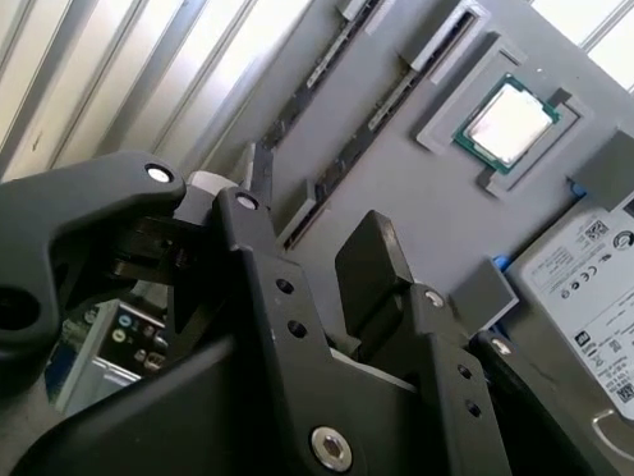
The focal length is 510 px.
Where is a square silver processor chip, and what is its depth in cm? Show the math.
Position in the image: (514, 118)
Edge pixels: (483, 151), (534, 98)
Apparent size = sqrt((534 - 483)^2 + (151 - 98)^2) = 74 px
Real size: about 3.3 cm
Distance from the camera = focal length * real size / apparent size = 510 * 3.3 / 74 = 22.7 cm
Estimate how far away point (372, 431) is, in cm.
7.6
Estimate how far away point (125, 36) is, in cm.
23.2
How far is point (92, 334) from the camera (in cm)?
26.1
